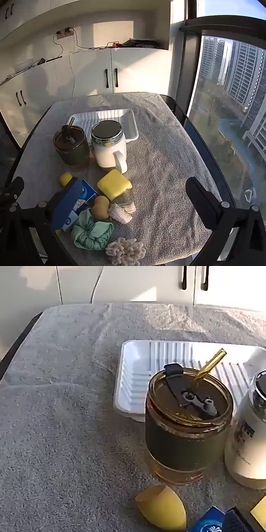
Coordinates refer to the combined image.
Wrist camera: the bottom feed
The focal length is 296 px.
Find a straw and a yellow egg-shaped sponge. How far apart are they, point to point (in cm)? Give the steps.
Straw: pixel (211, 364), depth ≈ 25.6 cm
Yellow egg-shaped sponge: pixel (162, 512), depth ≈ 27.4 cm
Gap across the image ≈ 14.8 cm
Depth gap = 27.4 − 25.6 = 1.8 cm
Straight-line distance = √(gap across the image² + depth gap²) = √(14.8² + 1.8²) = 14.9 cm
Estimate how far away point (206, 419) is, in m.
0.258
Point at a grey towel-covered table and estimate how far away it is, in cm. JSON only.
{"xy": [45, 416], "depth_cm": 43.1}
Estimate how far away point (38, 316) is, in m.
0.702
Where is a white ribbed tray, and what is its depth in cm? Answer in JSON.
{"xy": [150, 363], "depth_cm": 50.2}
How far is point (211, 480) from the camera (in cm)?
32.4
